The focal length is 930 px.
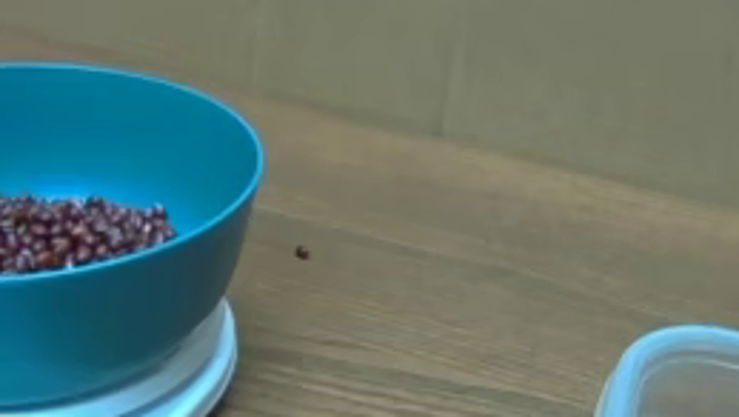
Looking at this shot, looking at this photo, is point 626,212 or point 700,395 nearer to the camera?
point 700,395

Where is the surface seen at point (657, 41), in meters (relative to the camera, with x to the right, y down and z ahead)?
(0.181, -0.105, 0.565)

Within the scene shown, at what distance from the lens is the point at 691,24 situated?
0.554 meters

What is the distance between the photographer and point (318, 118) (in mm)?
654

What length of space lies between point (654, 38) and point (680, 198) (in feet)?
0.355

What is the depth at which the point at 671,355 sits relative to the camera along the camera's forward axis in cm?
31.9

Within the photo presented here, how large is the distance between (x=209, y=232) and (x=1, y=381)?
0.076 meters

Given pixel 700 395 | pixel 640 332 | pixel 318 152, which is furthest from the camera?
pixel 318 152

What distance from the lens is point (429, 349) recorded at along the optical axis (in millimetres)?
427

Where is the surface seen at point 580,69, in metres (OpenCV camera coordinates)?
(0.137, -0.089, 0.589)

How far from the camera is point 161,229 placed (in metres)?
0.399

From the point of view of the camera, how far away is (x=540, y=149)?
62.0cm

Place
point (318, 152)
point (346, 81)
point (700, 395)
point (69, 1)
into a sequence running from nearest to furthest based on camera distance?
point (700, 395) → point (318, 152) → point (346, 81) → point (69, 1)

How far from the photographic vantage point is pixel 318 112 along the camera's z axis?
665 millimetres

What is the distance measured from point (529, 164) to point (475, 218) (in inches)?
3.74

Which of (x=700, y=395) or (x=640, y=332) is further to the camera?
(x=640, y=332)

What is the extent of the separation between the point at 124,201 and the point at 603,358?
0.753ft

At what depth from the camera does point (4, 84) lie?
40.0 cm

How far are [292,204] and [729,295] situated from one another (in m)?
0.251

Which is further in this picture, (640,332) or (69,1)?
(69,1)

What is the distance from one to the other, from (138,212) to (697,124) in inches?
13.96

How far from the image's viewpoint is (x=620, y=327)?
455mm

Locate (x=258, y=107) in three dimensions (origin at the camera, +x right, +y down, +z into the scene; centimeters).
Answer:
(-7.5, -7.1, 66.3)
